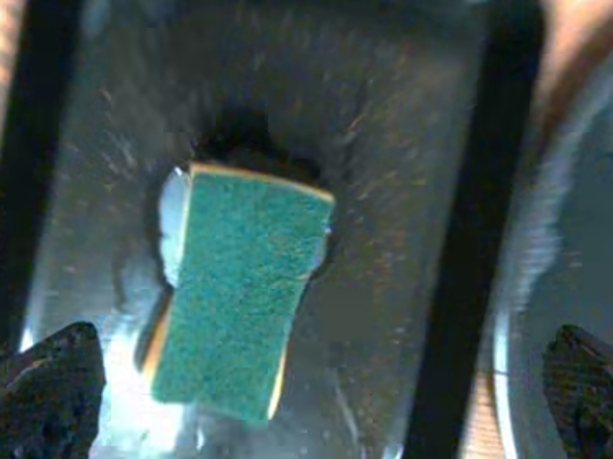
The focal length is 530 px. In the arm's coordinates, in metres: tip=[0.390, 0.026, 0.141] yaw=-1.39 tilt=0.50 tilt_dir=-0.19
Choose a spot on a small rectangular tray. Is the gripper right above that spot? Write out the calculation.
Small rectangular tray: pixel (26, 165)
Going straight down, the gripper lands at: (266, 256)
Offset right in the image ≈ -0.088 m
Offset up in the image ≈ 0.033 m
Image right, in the arm's axes = (cos(yaw), sin(yaw)) = (cos(-1.39), sin(-1.39)) = (0.180, -0.984)
Image up, in the arm's axes = (-sin(yaw), cos(yaw)) = (0.984, 0.180)
Move = offset right · image right + offset up · image up = -0.088 · (0.180, -0.984) + 0.033 · (0.984, 0.180) = (0.017, 0.093) m
New position = tip + move = (0.390, 0.026) + (0.017, 0.093) = (0.407, 0.119) m
Length of the move = √(0.017² + 0.093²) = 0.095 m
Lined up (within 0.02 m)? 0.095 ≥ 0.02, so no
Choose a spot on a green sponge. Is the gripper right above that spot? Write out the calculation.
Green sponge: pixel (239, 286)
Going straight down, the gripper lands at: (266, 256)
Offset right in the image ≈ -0.010 m
Offset up in the image ≈ -0.012 m
Image right, in the arm's axes = (cos(yaw), sin(yaw)) = (cos(-1.39), sin(-1.39)) = (0.180, -0.984)
Image up, in the arm's axes = (-sin(yaw), cos(yaw)) = (0.984, 0.180)
Move = offset right · image right + offset up · image up = -0.010 · (0.180, -0.984) + (-0.012) · (0.984, 0.180) = (-0.014, 0.008) m
New position = tip + move = (0.390, 0.026) + (-0.014, 0.008) = (0.376, 0.034) m
Length of the move = √((-0.014)² + 0.008²) = 0.016 m
Lined up (within 0.02 m)? 0.016 < 0.02, so yes
